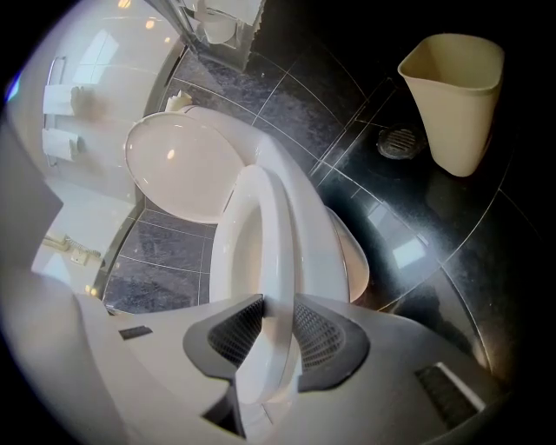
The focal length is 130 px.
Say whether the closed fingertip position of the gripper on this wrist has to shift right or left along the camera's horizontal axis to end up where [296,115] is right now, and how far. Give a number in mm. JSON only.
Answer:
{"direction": "right", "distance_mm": 89}

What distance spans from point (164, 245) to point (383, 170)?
40.64 inches

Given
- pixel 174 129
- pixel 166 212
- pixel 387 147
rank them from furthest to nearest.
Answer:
pixel 166 212 → pixel 387 147 → pixel 174 129

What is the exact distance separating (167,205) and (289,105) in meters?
0.648

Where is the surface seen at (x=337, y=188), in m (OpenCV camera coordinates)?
(0.269, -0.179, 0.556)

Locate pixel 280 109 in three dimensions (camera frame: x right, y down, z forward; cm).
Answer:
(0.7, -50.9, 45.7)

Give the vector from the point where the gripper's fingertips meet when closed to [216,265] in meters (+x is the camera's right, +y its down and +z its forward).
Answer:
(-0.180, 0.062, 0.261)

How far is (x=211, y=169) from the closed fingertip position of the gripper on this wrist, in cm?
38.2

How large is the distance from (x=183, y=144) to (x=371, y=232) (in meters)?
0.660

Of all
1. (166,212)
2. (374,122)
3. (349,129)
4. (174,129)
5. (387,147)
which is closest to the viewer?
(174,129)

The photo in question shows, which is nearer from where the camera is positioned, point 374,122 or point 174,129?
point 174,129

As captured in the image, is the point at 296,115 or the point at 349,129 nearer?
the point at 296,115

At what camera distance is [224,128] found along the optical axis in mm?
306

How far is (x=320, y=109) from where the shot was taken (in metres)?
0.479

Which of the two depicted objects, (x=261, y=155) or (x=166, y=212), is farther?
(x=166, y=212)

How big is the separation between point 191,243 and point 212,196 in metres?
0.413

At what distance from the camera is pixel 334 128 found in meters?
0.552

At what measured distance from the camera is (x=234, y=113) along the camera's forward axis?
42.8 centimetres

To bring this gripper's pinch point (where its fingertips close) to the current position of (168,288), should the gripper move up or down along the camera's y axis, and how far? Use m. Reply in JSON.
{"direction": "down", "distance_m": 0.211}

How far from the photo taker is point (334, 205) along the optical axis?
55.1 centimetres

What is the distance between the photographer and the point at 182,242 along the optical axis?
0.619 metres

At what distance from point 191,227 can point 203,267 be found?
27.8 centimetres

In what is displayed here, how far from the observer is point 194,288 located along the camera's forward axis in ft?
1.674

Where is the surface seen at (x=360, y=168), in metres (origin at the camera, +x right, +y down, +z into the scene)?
(0.346, -0.251, 0.477)

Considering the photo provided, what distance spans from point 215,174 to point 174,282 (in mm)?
500

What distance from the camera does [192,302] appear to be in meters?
0.462

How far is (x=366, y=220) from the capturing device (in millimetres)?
428
